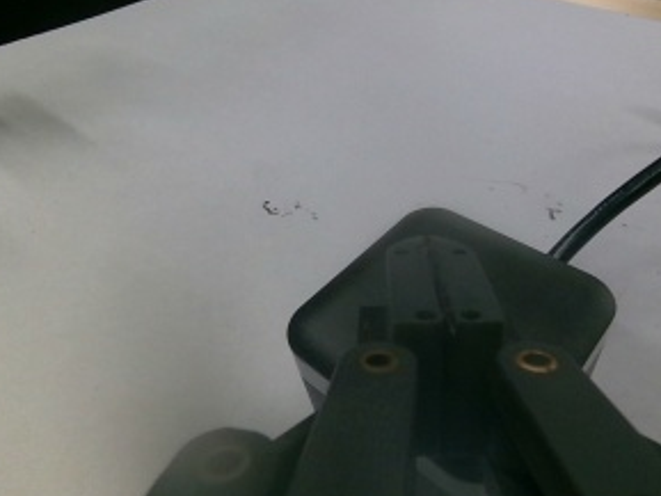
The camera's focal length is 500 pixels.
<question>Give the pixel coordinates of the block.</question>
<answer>[566, 305]</answer>
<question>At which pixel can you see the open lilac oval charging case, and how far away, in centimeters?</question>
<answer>I don't see any open lilac oval charging case in this image.</answer>
